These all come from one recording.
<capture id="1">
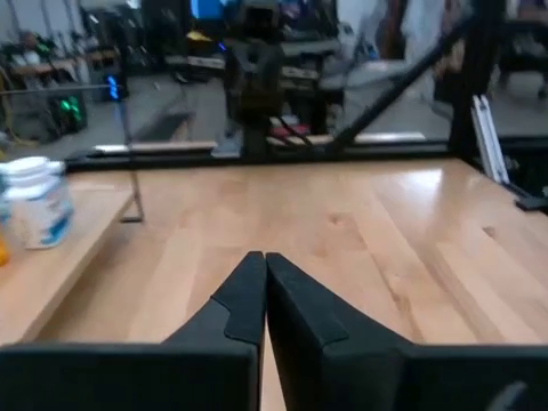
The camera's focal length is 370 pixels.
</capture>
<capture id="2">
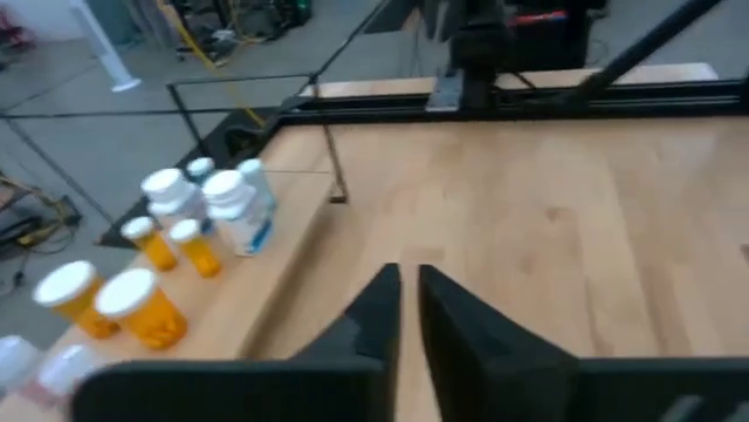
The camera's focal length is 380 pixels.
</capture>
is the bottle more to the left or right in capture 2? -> left
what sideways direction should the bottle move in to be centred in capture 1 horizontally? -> right
